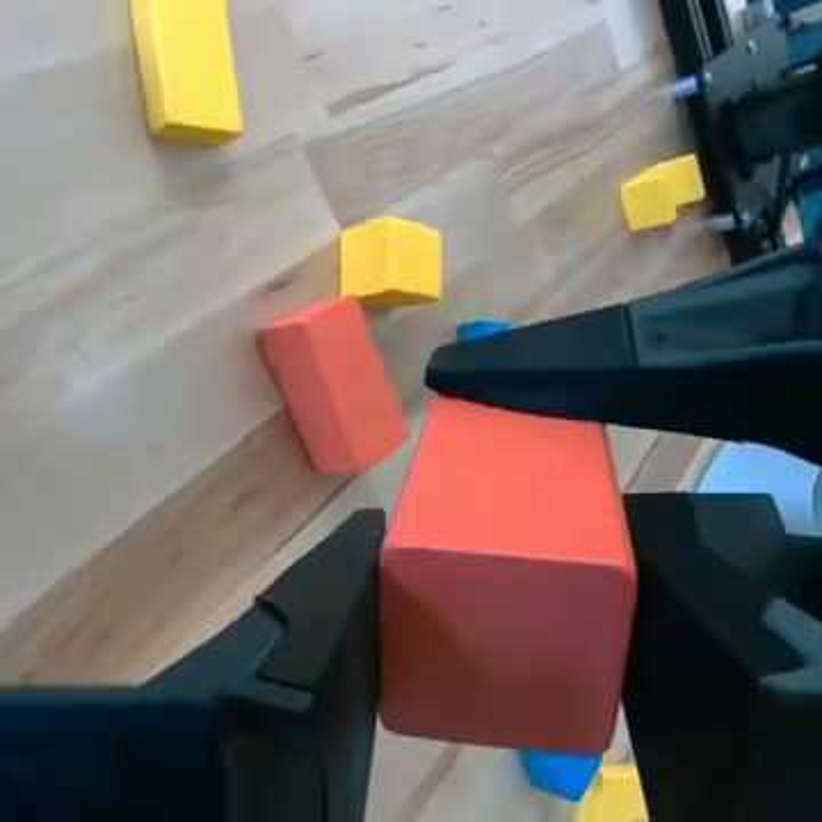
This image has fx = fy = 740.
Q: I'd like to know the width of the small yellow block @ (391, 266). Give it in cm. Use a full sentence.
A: The small yellow block @ (391, 266) is roughly 4.2 centimeters across.
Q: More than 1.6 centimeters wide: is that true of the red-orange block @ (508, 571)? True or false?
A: True
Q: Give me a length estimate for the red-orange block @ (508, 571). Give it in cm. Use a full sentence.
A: The object referred to as the red-orange block @ (508, 571) is roughly 5.0 centimeters long.
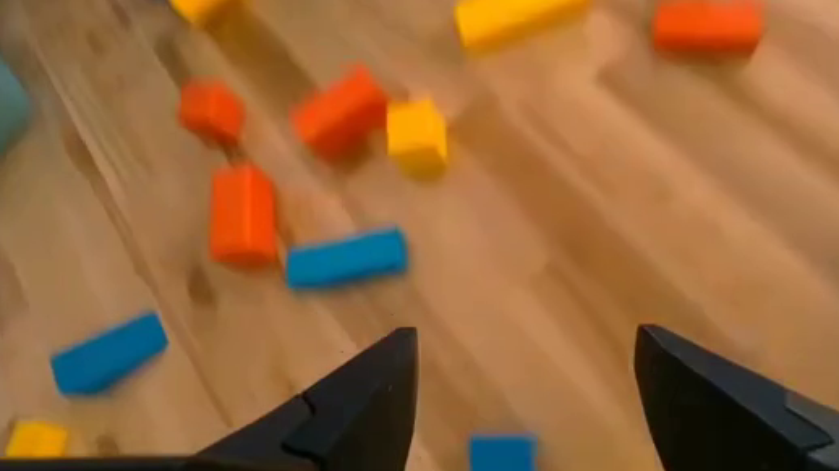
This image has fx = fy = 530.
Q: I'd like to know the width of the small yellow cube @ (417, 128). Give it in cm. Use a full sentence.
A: The small yellow cube @ (417, 128) is roughly 3.6 centimeters across.
